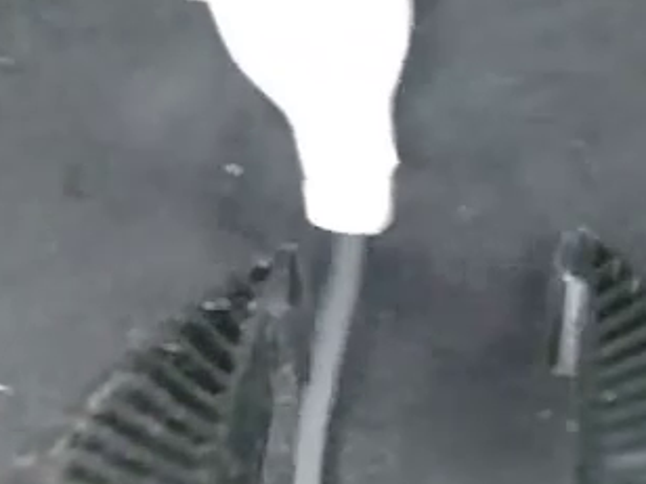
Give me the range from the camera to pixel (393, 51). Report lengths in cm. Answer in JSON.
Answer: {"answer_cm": 11.0}
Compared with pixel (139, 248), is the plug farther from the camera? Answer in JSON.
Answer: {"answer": false}
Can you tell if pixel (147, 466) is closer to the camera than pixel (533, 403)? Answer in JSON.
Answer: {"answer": true}
